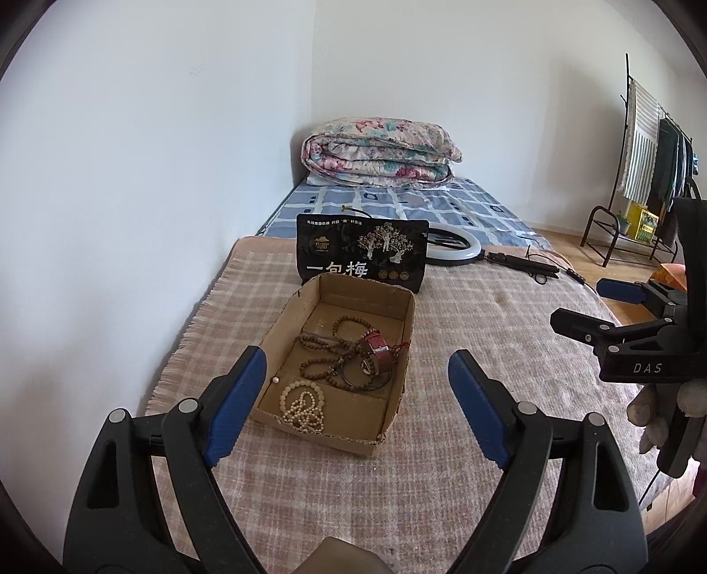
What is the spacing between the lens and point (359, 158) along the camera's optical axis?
1157 mm

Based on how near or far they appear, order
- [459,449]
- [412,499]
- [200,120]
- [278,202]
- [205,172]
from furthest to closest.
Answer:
1. [278,202]
2. [205,172]
3. [200,120]
4. [459,449]
5. [412,499]

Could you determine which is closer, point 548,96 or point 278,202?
point 278,202

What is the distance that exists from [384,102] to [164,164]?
58.22 inches

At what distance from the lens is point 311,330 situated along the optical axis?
42.2 centimetres

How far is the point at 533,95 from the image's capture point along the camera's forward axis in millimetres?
1254

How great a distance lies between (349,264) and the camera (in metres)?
0.501

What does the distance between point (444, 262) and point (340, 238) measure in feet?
0.883

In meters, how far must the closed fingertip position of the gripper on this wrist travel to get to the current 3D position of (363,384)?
0.241

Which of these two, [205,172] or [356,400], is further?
[205,172]

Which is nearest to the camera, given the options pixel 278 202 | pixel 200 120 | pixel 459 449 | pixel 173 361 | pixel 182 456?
pixel 182 456

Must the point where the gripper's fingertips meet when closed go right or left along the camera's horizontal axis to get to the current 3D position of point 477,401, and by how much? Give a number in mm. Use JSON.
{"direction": "right", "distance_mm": 44}

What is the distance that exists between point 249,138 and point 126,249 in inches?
20.56

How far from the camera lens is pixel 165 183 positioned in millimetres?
344

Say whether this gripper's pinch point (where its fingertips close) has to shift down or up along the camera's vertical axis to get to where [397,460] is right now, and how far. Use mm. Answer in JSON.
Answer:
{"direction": "down", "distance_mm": 175}

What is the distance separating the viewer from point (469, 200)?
1.183 metres

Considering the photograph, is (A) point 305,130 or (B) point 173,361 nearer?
(B) point 173,361

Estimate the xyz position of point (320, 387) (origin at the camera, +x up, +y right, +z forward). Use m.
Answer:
(-0.144, -0.044, 0.336)

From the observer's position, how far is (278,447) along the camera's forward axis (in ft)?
0.871

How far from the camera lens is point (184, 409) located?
68mm

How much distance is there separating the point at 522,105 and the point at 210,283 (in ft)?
6.678

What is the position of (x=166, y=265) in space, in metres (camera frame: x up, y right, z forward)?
(0.021, -0.311, 0.373)

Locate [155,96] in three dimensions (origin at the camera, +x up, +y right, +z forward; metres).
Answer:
(0.270, -0.296, 0.253)

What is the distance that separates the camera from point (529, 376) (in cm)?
34.5

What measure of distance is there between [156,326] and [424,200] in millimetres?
1054

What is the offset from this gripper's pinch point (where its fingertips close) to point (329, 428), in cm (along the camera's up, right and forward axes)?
(-14.4, -2.9, 15.7)

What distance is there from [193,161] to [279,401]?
1.444 feet
